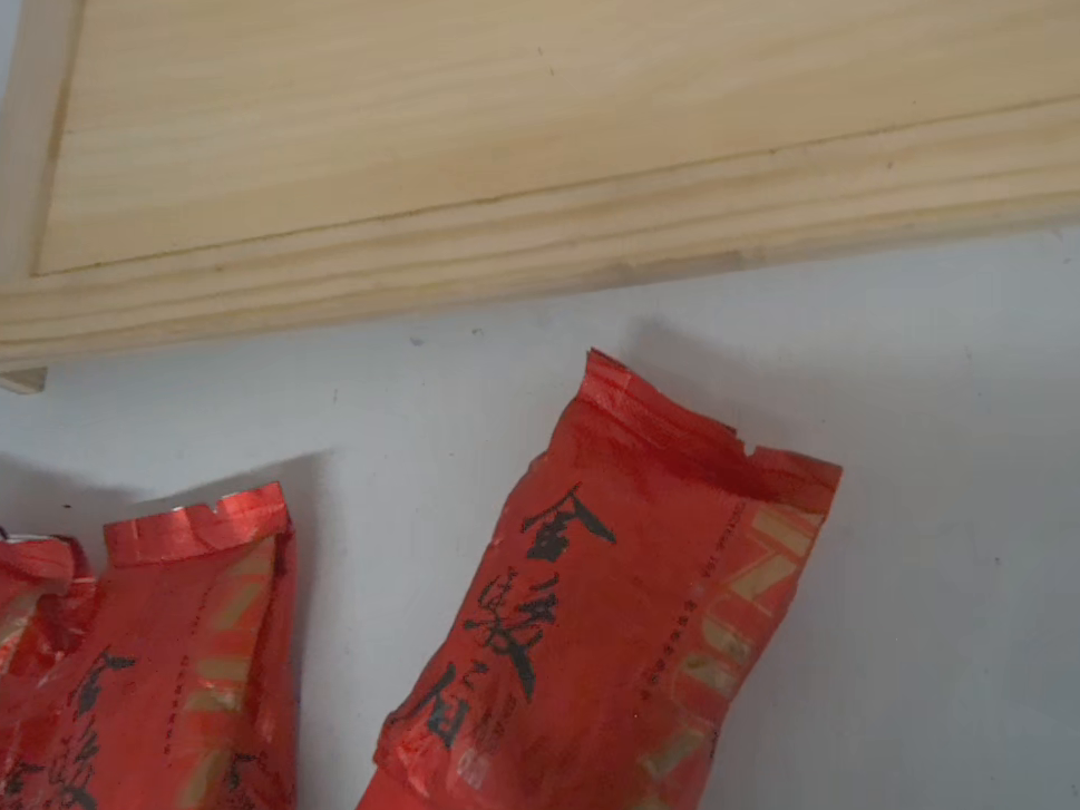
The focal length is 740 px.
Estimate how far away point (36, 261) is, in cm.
19.6
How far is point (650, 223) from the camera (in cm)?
15.2
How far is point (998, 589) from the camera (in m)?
0.141
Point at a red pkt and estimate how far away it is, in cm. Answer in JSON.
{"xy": [550, 737], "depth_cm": 12.5}
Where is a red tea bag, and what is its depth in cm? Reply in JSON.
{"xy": [171, 760], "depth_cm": 14.3}
